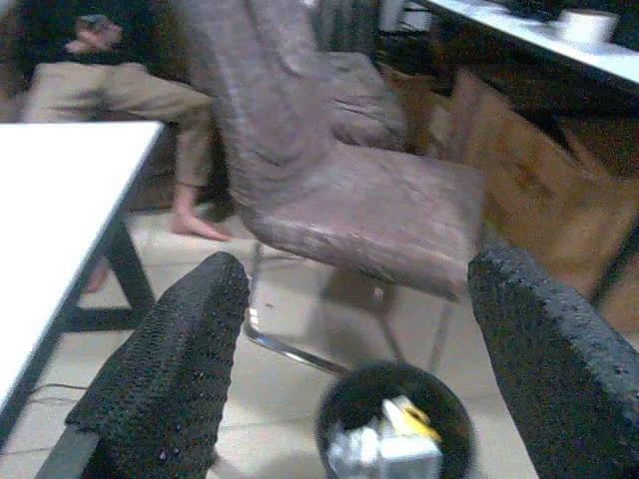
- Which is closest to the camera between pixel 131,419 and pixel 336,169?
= pixel 131,419
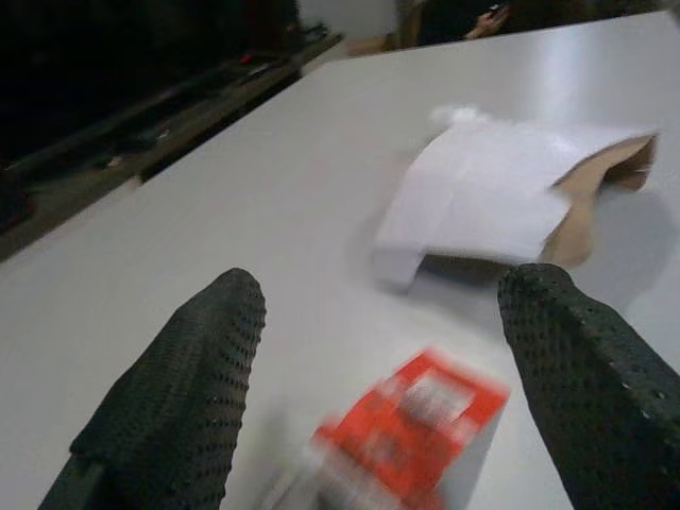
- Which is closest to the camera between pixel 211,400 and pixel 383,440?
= pixel 211,400
